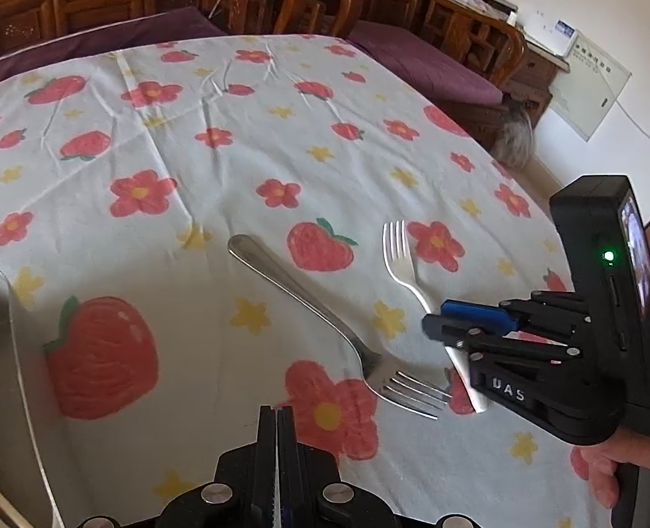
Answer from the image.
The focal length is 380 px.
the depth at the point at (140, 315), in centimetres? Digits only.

20.8

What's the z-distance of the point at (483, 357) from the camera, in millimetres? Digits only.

185

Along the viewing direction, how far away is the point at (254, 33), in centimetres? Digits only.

75.7

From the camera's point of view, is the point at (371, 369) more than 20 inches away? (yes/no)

no

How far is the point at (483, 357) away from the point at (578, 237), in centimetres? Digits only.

8.7

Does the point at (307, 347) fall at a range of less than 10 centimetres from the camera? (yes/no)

no

